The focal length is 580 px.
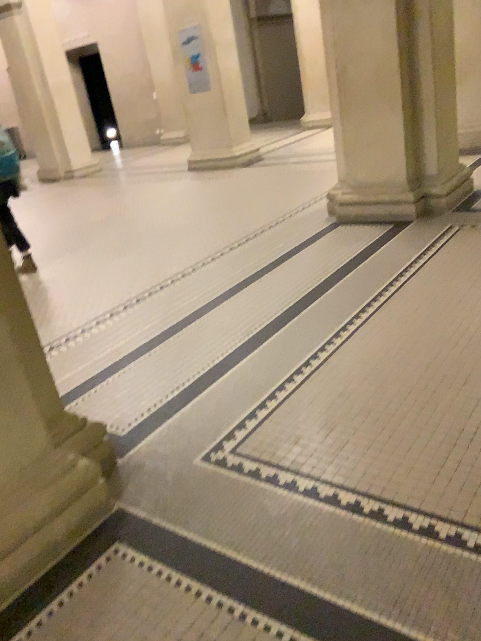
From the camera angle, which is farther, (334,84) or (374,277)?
(334,84)

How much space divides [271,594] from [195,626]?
0.22m

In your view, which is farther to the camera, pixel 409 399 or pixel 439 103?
pixel 439 103

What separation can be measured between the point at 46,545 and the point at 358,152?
3.92 m

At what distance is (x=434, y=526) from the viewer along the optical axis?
1.76 meters

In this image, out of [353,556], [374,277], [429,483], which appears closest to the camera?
[353,556]

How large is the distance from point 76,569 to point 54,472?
0.32 meters

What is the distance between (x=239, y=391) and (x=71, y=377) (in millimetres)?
1041

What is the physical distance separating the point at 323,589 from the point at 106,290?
332 centimetres

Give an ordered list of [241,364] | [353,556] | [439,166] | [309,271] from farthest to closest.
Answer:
[439,166] > [309,271] > [241,364] > [353,556]

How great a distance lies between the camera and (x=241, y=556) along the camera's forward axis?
5.87 ft

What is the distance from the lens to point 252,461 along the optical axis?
2218 mm

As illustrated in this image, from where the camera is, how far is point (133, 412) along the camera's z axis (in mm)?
2736

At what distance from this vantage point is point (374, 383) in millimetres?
2581

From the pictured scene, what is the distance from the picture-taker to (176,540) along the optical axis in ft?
6.28

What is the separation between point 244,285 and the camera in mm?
4085

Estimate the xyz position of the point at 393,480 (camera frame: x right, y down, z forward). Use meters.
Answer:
(0.52, 0.55, 1.99)

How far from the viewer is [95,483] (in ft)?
6.81

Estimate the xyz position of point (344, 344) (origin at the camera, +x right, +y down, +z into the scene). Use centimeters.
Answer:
(54, 13, 297)

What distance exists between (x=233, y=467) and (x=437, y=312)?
1.51 m

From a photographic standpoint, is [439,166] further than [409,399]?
Yes

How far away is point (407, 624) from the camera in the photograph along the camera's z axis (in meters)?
1.48

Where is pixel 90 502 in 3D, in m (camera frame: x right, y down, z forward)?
(-0.52, 0.63, 2.03)
